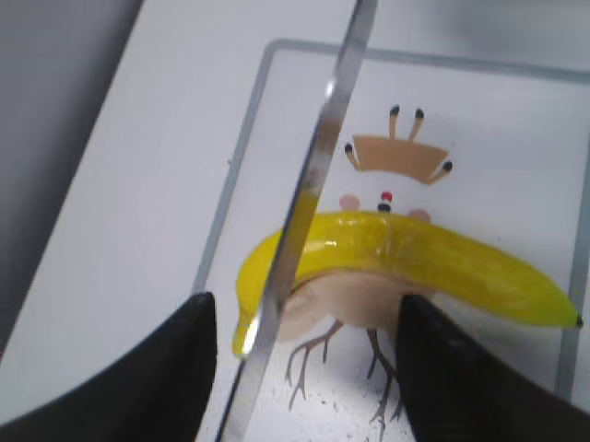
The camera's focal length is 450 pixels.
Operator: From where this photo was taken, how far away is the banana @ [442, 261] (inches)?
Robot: 9.5 in.
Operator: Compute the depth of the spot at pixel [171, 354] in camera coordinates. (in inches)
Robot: 3.5 in.
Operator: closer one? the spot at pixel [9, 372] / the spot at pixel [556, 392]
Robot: The spot at pixel [556, 392].
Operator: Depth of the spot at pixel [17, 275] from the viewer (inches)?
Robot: 13.9 in.
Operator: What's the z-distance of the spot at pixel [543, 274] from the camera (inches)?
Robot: 9.5 in.
